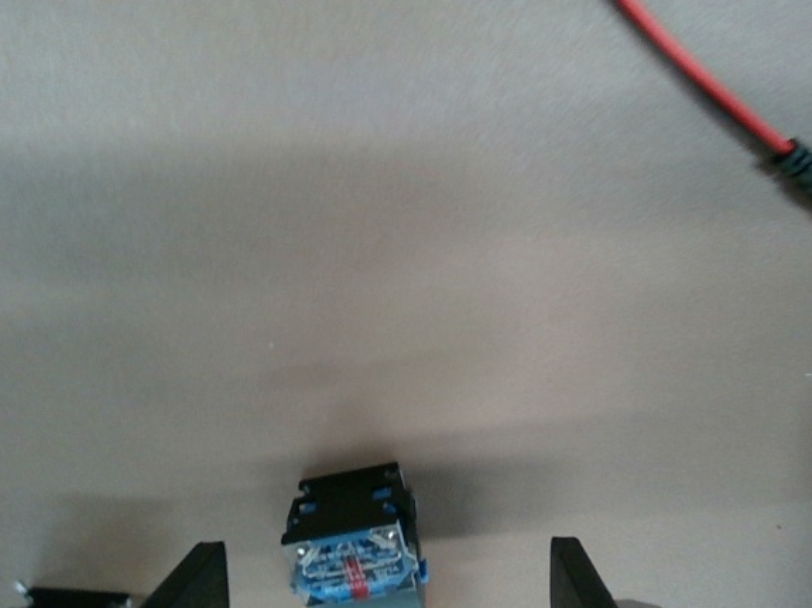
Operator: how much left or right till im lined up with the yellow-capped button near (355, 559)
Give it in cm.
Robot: About 1.0 cm to the left, I think.
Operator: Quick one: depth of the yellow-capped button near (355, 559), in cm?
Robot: The camera is 15.2 cm from the yellow-capped button near (355, 559).
